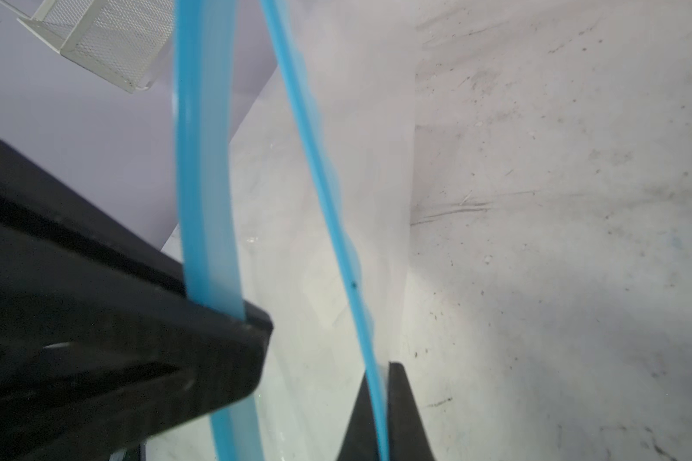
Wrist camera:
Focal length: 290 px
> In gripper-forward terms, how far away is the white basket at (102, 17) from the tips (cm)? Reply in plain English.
Along where the gripper points, the separation between its tips and the white basket is 27.2 cm.
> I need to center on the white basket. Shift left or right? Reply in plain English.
The white basket lies to the gripper's left.
